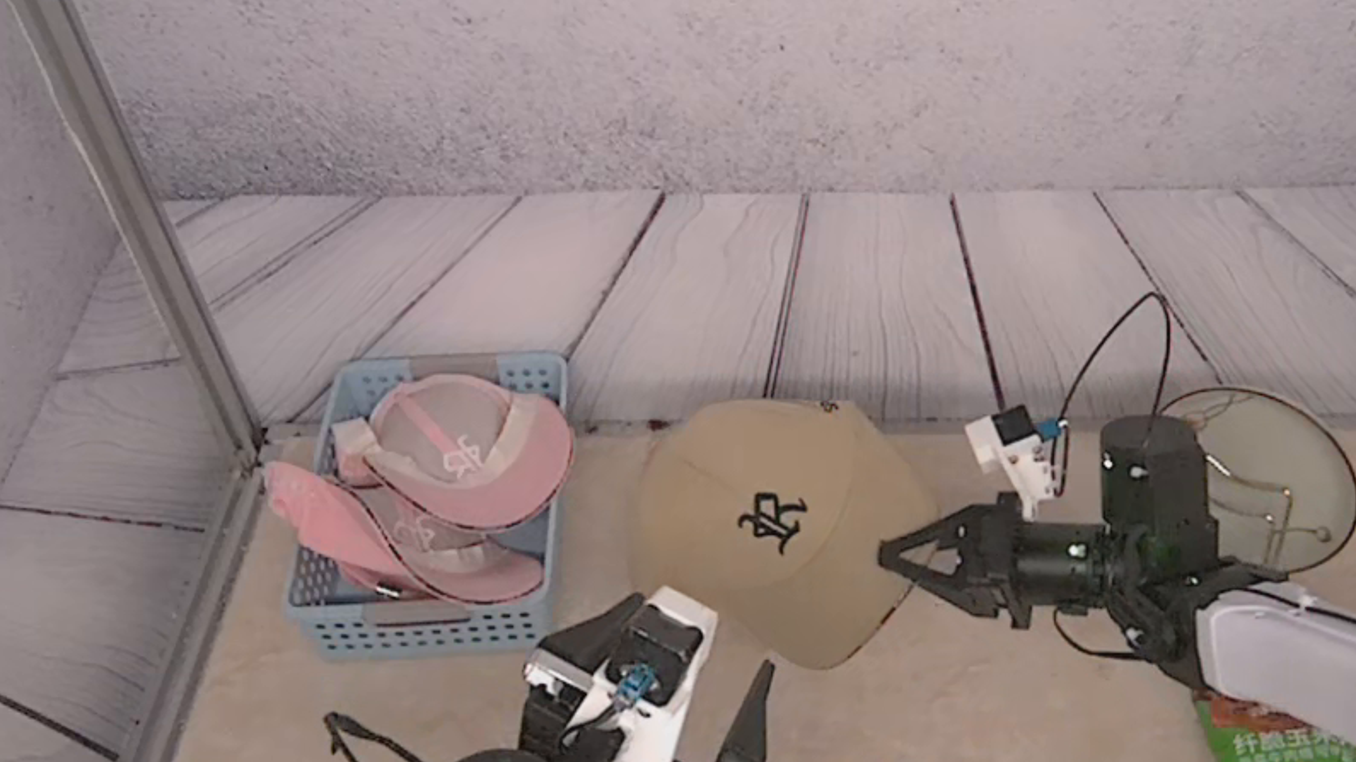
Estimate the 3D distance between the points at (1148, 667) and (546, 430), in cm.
59.3
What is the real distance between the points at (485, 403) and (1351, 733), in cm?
79.5
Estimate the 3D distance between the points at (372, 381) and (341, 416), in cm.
4.6
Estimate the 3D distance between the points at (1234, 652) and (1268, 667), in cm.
4.6
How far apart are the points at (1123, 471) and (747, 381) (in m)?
0.517
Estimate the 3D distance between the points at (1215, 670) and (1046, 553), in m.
0.150
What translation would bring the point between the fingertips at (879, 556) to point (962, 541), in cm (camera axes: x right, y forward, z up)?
5.4, -2.9, 1.1
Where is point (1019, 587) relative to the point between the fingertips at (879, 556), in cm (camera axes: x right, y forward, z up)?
8.8, -5.5, -1.9
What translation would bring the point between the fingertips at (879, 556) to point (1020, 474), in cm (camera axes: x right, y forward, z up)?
9.6, -1.6, 5.7
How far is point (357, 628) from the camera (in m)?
1.025
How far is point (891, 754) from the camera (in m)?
1.003
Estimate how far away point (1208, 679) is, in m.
0.727
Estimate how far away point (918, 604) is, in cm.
89.1
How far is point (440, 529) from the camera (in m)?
1.042
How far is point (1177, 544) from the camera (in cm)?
78.5
